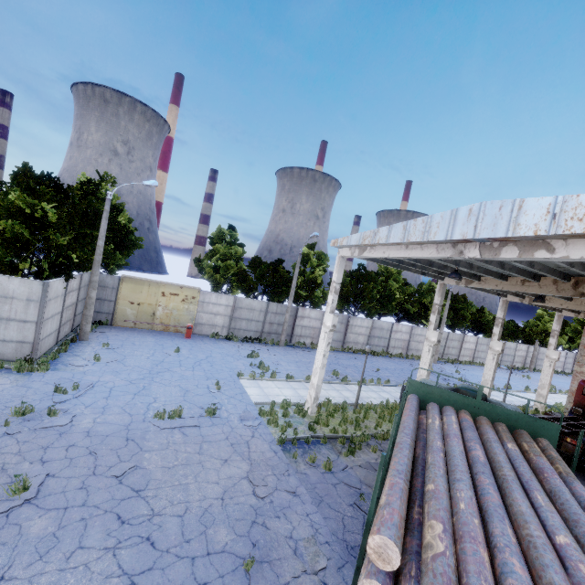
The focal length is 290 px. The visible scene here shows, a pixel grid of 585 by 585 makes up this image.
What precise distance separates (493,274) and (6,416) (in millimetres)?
18882

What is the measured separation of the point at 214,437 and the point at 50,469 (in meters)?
4.53

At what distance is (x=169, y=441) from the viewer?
9.70 metres

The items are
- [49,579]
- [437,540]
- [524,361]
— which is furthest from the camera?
[524,361]

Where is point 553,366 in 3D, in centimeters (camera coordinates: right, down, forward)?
(1954, 558, 2191)

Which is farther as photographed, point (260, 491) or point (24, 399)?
point (24, 399)

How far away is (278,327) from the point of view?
89.4 ft

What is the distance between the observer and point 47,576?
17.1 feet

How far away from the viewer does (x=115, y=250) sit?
23.7 m

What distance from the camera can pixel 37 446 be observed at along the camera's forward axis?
8234 mm

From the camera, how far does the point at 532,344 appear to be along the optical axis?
160 feet

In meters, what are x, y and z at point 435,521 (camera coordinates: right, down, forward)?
(1.68, 2.69, 3.44)

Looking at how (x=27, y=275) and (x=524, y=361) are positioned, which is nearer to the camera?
(x=27, y=275)

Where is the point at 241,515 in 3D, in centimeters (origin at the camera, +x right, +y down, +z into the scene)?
(-128, 559, 735)

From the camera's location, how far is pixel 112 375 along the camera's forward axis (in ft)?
44.9

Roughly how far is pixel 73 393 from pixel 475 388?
1423cm

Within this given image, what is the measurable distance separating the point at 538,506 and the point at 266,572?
206 inches

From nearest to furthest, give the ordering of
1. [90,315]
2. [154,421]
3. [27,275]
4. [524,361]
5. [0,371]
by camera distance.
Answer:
[154,421]
[0,371]
[27,275]
[90,315]
[524,361]

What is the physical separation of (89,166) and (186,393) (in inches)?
3337

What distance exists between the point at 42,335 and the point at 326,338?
43.6 feet

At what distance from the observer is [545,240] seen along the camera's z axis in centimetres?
639

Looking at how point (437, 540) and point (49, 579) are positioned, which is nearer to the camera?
point (437, 540)

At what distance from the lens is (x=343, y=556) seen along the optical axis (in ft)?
22.3
